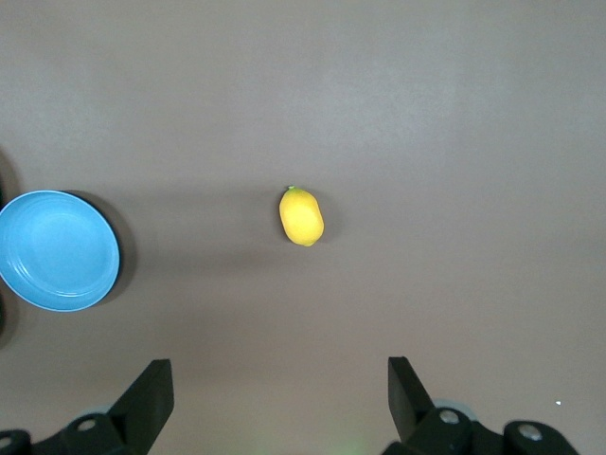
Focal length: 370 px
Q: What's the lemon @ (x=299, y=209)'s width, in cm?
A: ~5.8 cm
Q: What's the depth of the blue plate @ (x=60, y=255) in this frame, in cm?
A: ~58.9 cm
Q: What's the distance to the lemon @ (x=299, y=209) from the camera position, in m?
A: ~0.527 m
